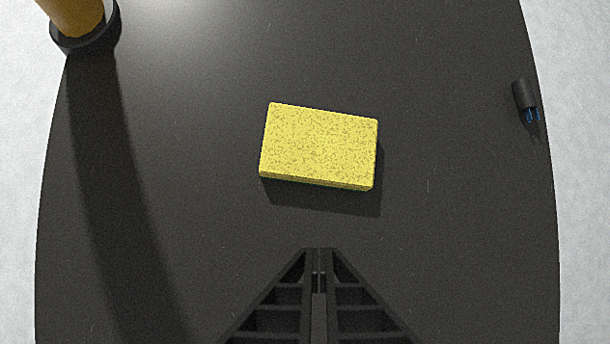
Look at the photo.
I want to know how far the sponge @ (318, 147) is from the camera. About 38.3 cm
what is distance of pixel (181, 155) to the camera About 39.0 cm
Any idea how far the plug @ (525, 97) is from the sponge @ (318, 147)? About 26.6 cm
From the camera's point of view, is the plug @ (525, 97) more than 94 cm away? Nope
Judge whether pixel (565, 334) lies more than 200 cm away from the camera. Nope
